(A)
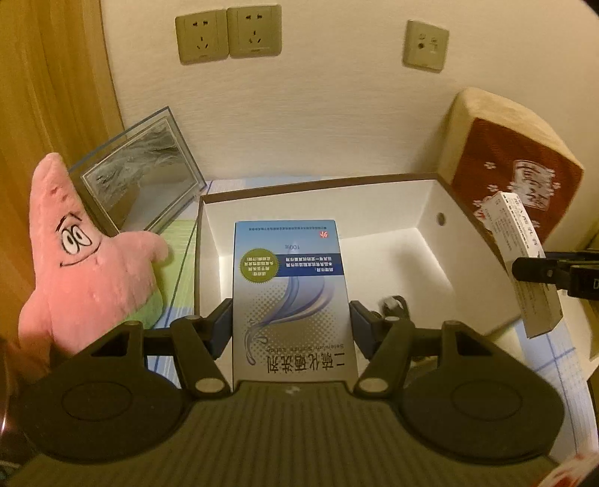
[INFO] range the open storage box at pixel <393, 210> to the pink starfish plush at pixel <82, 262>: 41.8 centimetres
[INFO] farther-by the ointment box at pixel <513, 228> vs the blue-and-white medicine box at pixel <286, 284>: 3.2 centimetres
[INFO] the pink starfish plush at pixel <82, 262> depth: 22.2 centimetres
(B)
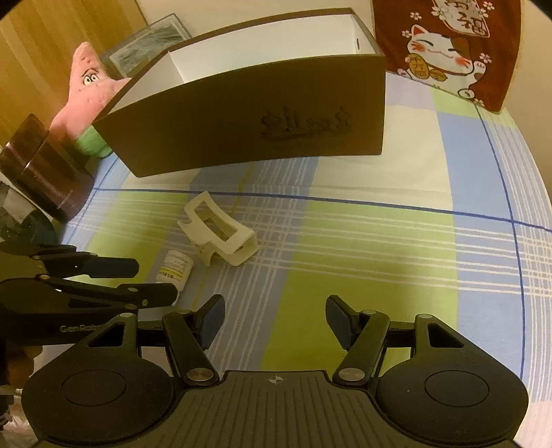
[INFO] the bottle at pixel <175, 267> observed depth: 21.9 centimetres
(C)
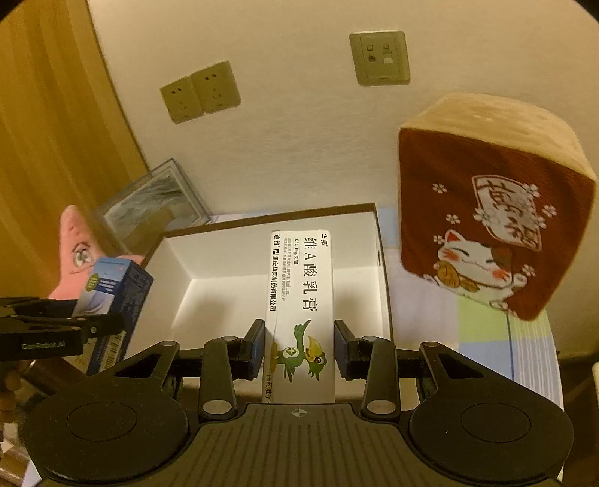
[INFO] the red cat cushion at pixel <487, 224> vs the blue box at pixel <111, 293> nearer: the blue box
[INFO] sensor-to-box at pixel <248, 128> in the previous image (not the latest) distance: 25.0 centimetres
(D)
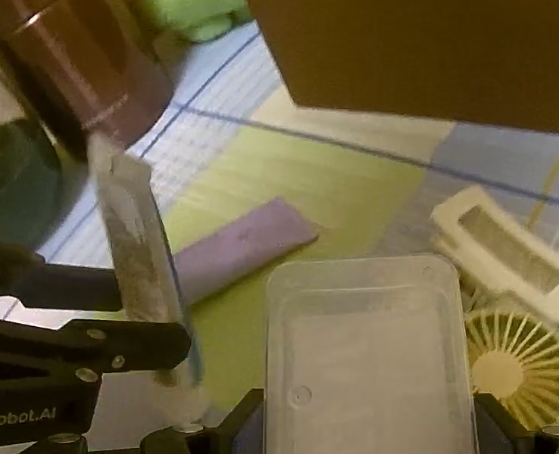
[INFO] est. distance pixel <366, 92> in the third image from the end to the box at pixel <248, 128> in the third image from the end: 12.3 centimetres
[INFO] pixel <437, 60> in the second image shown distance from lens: 25.8 centimetres
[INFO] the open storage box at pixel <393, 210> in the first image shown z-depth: 41.0 centimetres
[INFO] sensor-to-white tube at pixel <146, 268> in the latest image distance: 21.8 centimetres
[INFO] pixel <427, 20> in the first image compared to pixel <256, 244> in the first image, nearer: pixel <256, 244> in the first image
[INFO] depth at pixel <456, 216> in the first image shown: 34.6 centimetres
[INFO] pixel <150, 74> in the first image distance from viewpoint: 37.8 centimetres
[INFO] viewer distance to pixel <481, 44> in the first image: 34.3 centimetres
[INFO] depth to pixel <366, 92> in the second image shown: 19.2 centimetres
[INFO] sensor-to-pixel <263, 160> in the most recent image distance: 37.8 centimetres
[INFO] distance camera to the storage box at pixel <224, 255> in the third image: 44.4 centimetres
